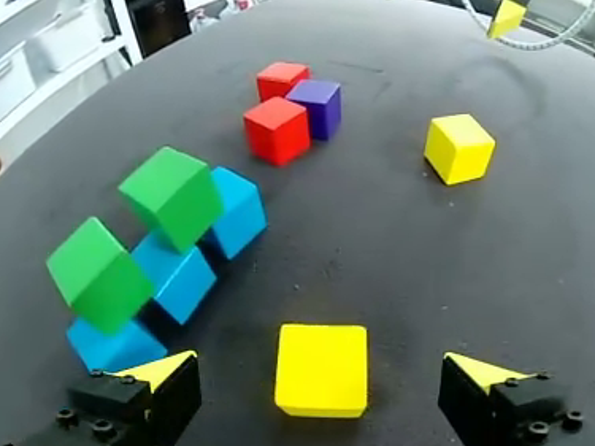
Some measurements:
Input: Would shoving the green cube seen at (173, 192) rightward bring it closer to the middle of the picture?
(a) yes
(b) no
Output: a
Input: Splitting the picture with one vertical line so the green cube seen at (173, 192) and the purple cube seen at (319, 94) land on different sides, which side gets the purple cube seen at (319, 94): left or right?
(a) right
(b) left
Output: a
